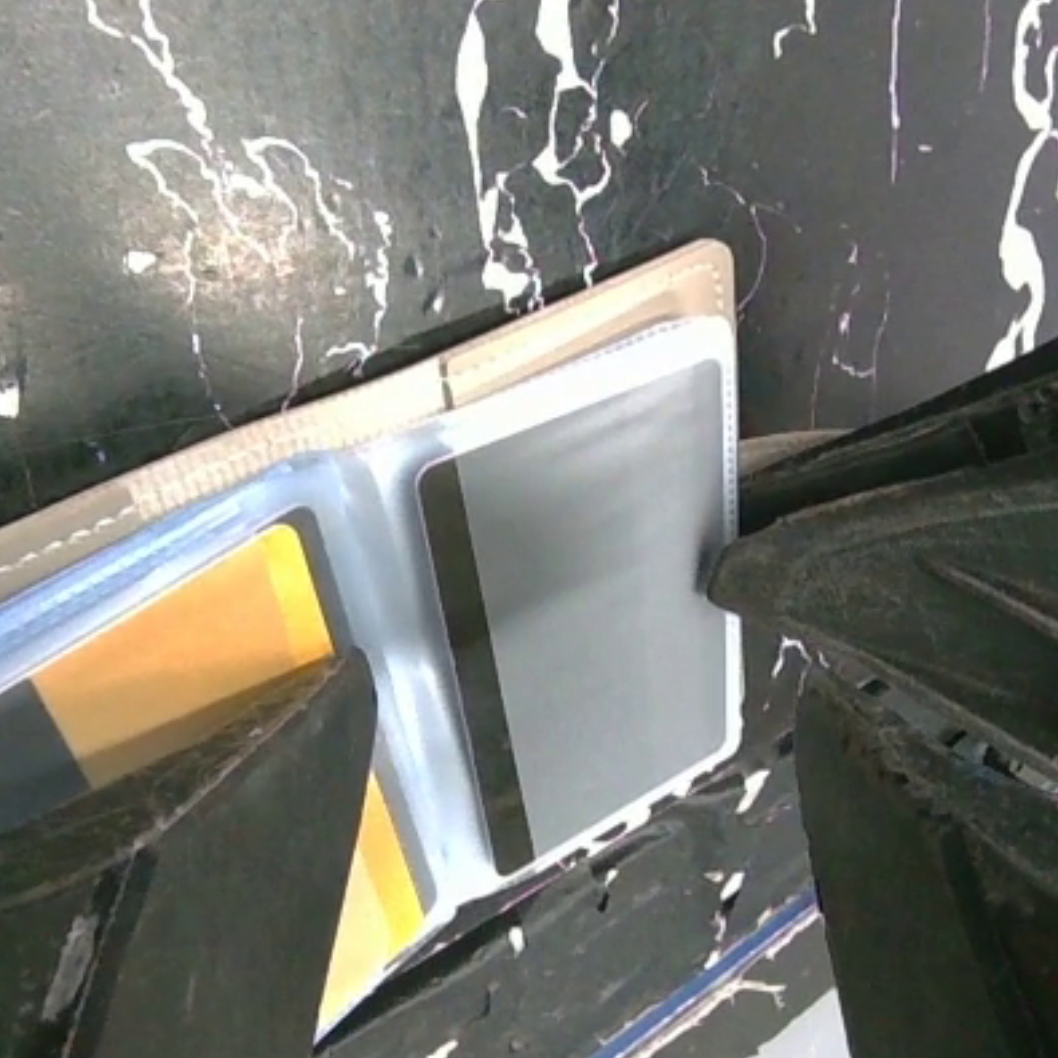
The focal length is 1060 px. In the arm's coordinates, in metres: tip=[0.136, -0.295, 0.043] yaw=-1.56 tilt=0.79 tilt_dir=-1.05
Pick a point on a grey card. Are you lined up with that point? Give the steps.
Grey card: pixel (598, 601)
Going straight down, the gripper lands at: (501, 634)
Gap right in the picture ~ 0.019 m
Gap up in the picture ~ -0.001 m
Picture right, in the arm's axes = (cos(yaw), sin(yaw)) = (cos(-1.56), sin(-1.56)) = (0.011, -1.000)
Picture up, in the arm's axes = (-sin(yaw), cos(yaw)) = (1.000, 0.011)
Move = gap right * picture right + gap up * picture up = 0.019 * (0.011, -1.000) + (-0.001) * (1.000, 0.011) = (-0.001, -0.019) m
New position = tip + move = (0.136, -0.295) + (-0.001, -0.019) = (0.135, -0.314) m
Distance to move = sqrt((-0.001)**2 + (-0.019)**2) = 0.019 m
Lined up (within 0.02 m)? 0.019 < 0.02, so yes
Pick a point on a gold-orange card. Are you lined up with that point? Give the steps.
Gold-orange card: pixel (194, 668)
Going straight down, the gripper lands at: (501, 634)
Gap right in the picture ~ -0.045 m
Gap up in the picture ~ 0.014 m (measured in the arm's xy plane; from this camera angle, the point appears below the landing spot)
Picture right, in the arm's axes = (cos(yaw), sin(yaw)) = (cos(-1.56), sin(-1.56)) = (0.011, -1.000)
Picture up, in the arm's axes = (-sin(yaw), cos(yaw)) = (1.000, 0.011)
Move = gap right * picture right + gap up * picture up = -0.045 * (0.011, -1.000) + 0.014 * (1.000, 0.011) = (0.014, 0.045) m
New position = tip + move = (0.136, -0.295) + (0.014, 0.045) = (0.150, -0.250) m
Distance to move = sqrt(0.014**2 + 0.045**2) = 0.047 m
Lined up (within 0.02 m)? 0.047 >= 0.02, so no
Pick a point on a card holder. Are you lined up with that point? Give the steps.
Card holder: pixel (555, 346)
Going straight down, the gripper lands at: (501, 634)
Gap right in the picture ~ 0.017 m
Gap up in the picture ~ 0.040 m
Picture right, in the arm's axes = (cos(yaw), sin(yaw)) = (cos(-1.56), sin(-1.56)) = (0.011, -1.000)
Picture up, in the arm's axes = (-sin(yaw), cos(yaw)) = (1.000, 0.011)
Move = gap right * picture right + gap up * picture up = 0.017 * (0.011, -1.000) + 0.040 * (1.000, 0.011) = (0.040, -0.017) m
New position = tip + move = (0.136, -0.295) + (0.040, -0.017) = (0.176, -0.312) m
Distance to move = sqrt(0.040**2 + (-0.017)**2) = 0.043 m
Lined up (within 0.02 m)? 0.043 >= 0.02, so no
